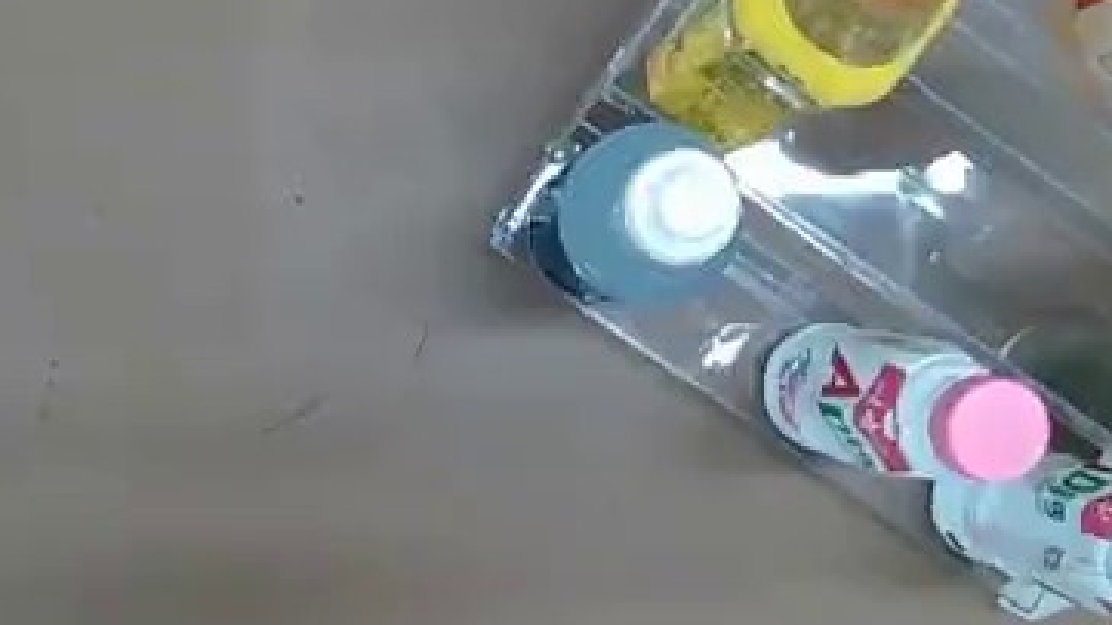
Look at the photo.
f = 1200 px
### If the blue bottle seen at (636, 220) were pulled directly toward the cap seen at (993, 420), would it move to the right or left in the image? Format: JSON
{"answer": "right"}

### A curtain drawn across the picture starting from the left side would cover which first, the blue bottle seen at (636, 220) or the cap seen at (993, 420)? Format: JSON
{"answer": "the blue bottle"}

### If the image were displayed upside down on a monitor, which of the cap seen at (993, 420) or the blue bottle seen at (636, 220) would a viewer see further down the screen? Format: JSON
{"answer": "the blue bottle"}

